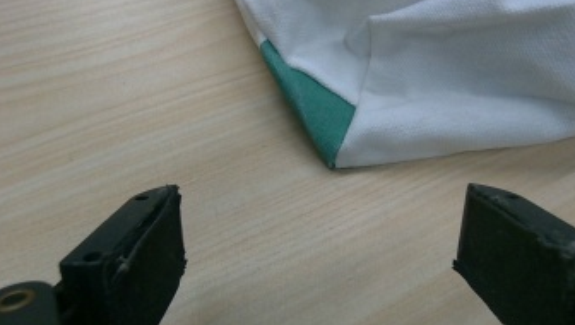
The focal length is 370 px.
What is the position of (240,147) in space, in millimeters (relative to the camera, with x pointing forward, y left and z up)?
(152, 19, 6)

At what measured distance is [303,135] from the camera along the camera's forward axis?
0.522ft

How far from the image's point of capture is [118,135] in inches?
5.95

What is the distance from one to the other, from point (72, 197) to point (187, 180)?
0.041 m

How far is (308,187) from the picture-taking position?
14.4cm

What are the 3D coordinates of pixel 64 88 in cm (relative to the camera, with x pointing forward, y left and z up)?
(16.1, 9.6, 3.2)

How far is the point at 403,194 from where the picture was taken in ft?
0.476

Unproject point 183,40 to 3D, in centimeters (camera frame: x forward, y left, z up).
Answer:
(18.1, 5.0, 5.9)

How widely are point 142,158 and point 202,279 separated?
0.055m

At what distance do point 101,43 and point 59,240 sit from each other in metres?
0.096

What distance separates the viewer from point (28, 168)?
14.1 cm

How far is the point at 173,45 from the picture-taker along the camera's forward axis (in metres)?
0.179

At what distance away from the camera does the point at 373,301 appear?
12.3 centimetres

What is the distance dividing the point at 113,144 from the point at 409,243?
0.396ft

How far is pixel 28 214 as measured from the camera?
0.430 ft

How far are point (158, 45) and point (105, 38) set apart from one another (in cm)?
2.5

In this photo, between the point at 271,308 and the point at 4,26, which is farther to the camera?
the point at 4,26

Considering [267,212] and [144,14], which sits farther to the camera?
[144,14]

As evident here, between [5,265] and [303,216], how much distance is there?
0.101 meters

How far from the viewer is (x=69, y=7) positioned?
0.616ft
